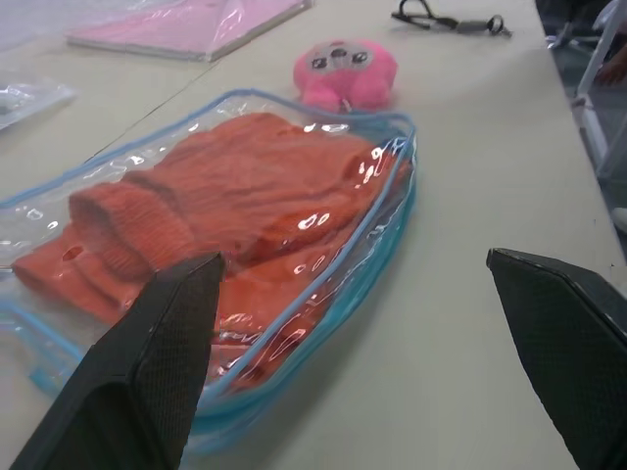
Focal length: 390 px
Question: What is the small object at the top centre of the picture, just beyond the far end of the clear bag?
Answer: It is a small pink plush toy with a face.

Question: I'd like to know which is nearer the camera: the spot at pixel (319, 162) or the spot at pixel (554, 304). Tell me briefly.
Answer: The spot at pixel (554, 304) is nearer the lens.

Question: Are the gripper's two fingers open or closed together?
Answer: Open

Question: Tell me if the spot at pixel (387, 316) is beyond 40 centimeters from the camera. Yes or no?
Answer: no

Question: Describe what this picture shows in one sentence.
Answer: Two dark gripper fingers reach over a pale tabletop holding a clear blue-trimmed bag with orange fabric inside, a small pink plush toy, a pink package and a thin black object.

